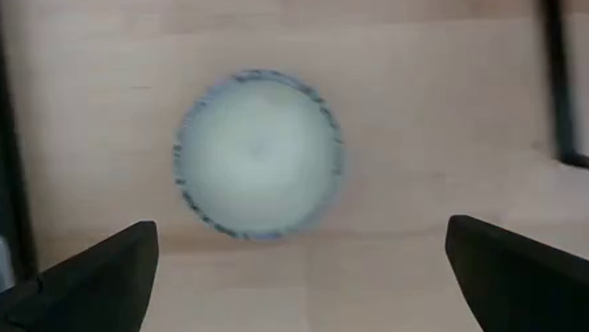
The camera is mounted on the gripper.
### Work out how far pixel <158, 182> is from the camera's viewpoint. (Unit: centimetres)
18.4 centimetres

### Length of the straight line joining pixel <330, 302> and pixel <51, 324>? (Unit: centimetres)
15.9 centimetres

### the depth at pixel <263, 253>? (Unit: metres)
0.197 metres

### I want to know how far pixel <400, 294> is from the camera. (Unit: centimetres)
20.9 centimetres

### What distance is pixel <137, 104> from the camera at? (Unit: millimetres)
176 millimetres

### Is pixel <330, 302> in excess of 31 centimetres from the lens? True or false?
false

